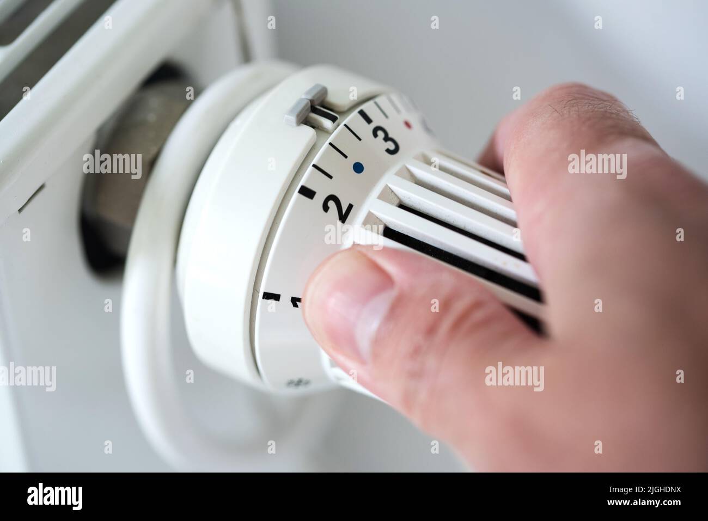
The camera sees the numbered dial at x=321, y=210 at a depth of 16.7 cm.
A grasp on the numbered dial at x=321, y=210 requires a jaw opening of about 5.2 cm.
